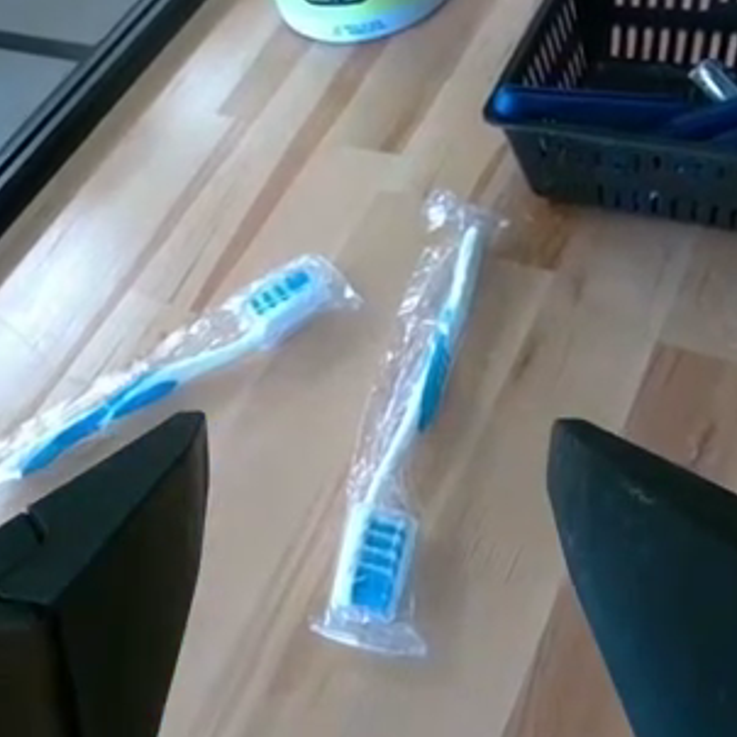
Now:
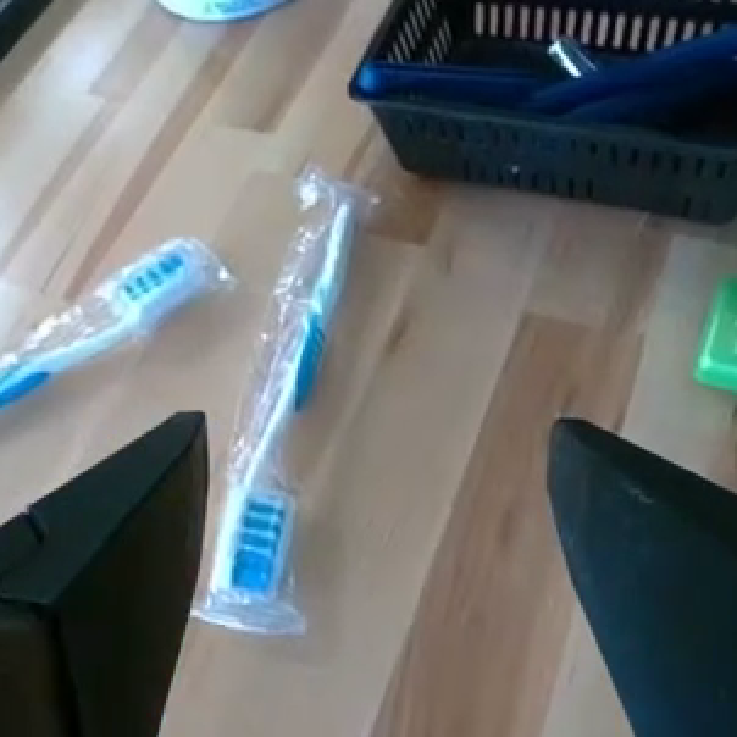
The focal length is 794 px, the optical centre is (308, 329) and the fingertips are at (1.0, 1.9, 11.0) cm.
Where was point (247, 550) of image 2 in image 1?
[368, 569]
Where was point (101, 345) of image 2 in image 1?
[226, 357]
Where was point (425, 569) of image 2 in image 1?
[552, 598]
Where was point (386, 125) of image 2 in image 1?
[518, 149]
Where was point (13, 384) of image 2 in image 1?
[143, 391]
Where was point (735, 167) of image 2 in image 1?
out of view
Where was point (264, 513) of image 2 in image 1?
[386, 533]
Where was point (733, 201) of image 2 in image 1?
out of view
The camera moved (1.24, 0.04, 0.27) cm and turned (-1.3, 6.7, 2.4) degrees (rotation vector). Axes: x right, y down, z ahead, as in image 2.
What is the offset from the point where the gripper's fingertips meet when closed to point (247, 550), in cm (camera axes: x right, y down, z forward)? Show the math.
Match in image 1: (368, 569)
Lens distortion: small
Without the rotation = (368, 569) rotated by (1.3, -6.7, -2.4) degrees = (284, 548)
Parallax in x = 284 - 247 = 37 px
Pixels from centre = 284 - 308 = -24 px
Depth = (focal length * move right - pixels from centre * move ahead) / parallax = (794 * 1.24 - (-24) * 0.27) / 37 = (984.56 - (-6.48)) / 37 = 991.04 / 37 = 26.8 cm
Right of the camera = (x - centre x) * depth / focal length = (247 - 308) * 26.8 / 794 = -2.1 cm
Down from the camera = (y - centre y) * depth / focal length = (550 - 329) * 26.8 / 794 = 7.5 cm
Offset = (right, down, depth) - fingertips = (-2.1, 7.5, 26.8) - (1.0, 1.9, 11.0) = (-3.1, 5.6, 15.8) cm
Would closing now pinch that exact spot? no
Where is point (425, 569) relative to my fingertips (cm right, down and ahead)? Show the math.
Match in image 1: (552, 598)
Lens distortion: small
Without the rotation = (552, 598) rotated by (1.3, -6.7, -2.4) degrees = (462, 562)
Parallax in x = 462 - 425 = 37 px
Pixels from centre = 462 - 308 = 154 px
Depth = (focal length * move right - pixels from centre * move ahead) / parallax = (794 * 1.24 - 154 * 0.27) / 37 = (984.56 - 41.58) / 37 = 942.98 / 37 = 25.5 cm
Right of the camera = (x - centre x) * depth / focal length = (425 - 308) * 25.5 / 794 = 3.8 cm
Down from the camera = (y - centre y) * depth / focal length = (569 - 329) * 25.5 / 794 = 7.7 cm
Offset = (right, down, depth) - fingertips = (3.8, 7.7, 25.5) - (1.0, 1.9, 11.0) = (2.8, 5.8, 14.5) cm
Would closing now pinch that exact spot? no
